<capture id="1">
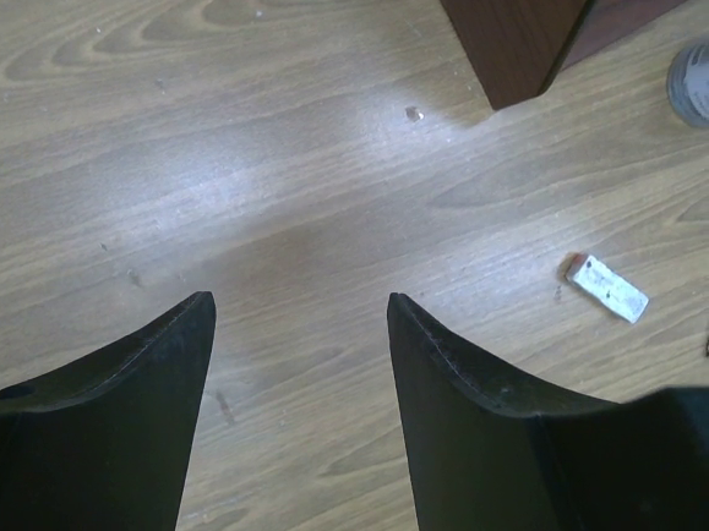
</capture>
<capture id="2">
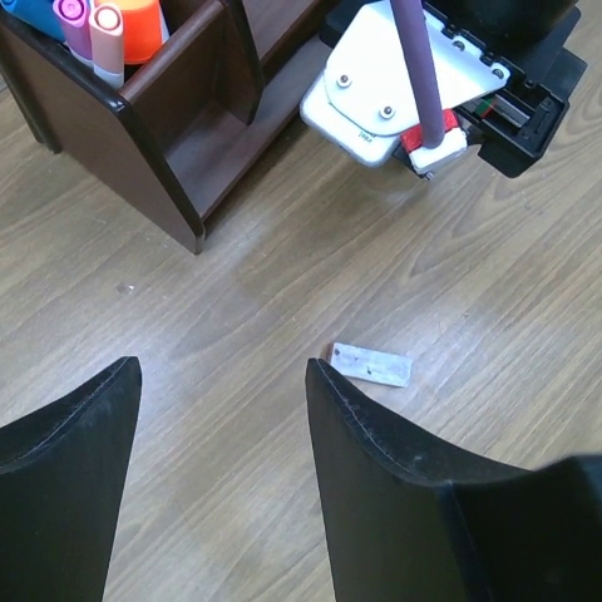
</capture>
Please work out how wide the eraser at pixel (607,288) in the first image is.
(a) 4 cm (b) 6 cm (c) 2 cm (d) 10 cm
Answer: c
